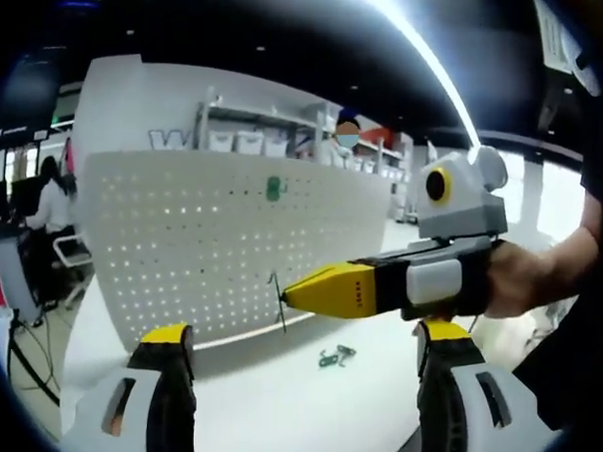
closer one (the spot at column 225, row 109, the upright perforated mounting plate at column 210, row 241): the upright perforated mounting plate at column 210, row 241
proximity winner the spot at column 132, row 142 vs the green hook at column 274, row 189: the green hook at column 274, row 189
range to the small spare hook at column 333, row 357: 363 millimeters
the spot at column 404, row 186/the spot at column 337, row 48 closer to camera: the spot at column 337, row 48
distance from the small spare hook at column 333, row 357 to the spot at column 253, row 142: 2219 millimeters
farther from camera (the spot at column 198, row 347 vs the spot at column 253, row 142): the spot at column 253, row 142
